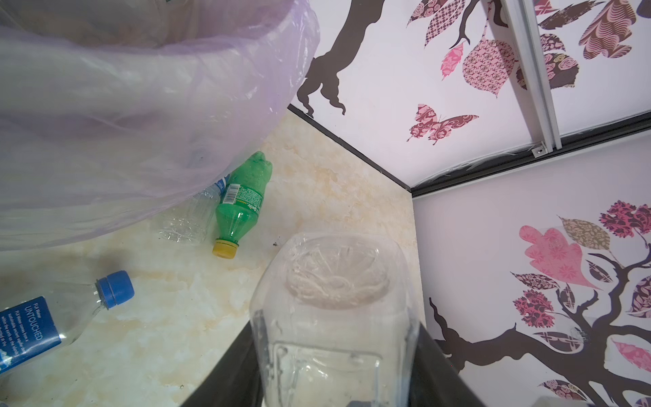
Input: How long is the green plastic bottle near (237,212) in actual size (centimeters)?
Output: 16 cm
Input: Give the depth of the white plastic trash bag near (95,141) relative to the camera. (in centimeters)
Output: 8 cm
